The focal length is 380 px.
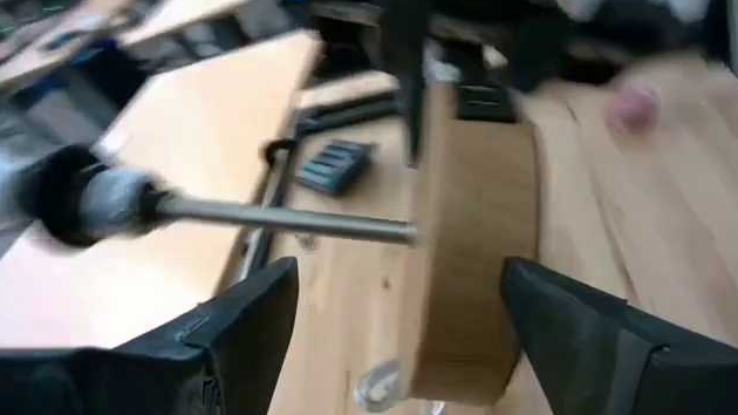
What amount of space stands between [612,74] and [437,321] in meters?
0.181

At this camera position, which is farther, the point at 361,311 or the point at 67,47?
the point at 67,47

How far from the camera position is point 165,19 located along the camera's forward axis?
2139mm

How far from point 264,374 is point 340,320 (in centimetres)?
44.9

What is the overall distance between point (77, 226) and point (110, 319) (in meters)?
0.617

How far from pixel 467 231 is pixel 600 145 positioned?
1.811ft

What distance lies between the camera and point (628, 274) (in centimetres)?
43.1

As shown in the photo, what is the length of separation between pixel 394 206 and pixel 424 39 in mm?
438

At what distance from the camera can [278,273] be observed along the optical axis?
0.304 ft

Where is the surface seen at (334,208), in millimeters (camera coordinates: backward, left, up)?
(-659, 60, -1)

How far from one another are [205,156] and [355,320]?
2.130ft

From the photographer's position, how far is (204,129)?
104.7 centimetres

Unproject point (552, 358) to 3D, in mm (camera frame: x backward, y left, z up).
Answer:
(-82, -40, -33)

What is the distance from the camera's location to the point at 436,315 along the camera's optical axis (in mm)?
116

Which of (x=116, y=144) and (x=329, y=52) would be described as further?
(x=116, y=144)

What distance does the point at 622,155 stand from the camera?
53.7cm

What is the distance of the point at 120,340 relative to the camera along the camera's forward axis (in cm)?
63.9

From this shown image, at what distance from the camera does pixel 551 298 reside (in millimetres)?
82

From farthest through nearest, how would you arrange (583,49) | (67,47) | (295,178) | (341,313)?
(67,47) > (295,178) > (341,313) > (583,49)

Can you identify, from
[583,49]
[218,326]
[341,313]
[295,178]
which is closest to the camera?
[218,326]

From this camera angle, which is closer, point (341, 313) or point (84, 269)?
point (341, 313)

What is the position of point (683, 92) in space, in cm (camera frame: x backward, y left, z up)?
(-57.3, -48.3, 17.7)

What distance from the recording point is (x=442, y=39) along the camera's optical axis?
20.9 centimetres
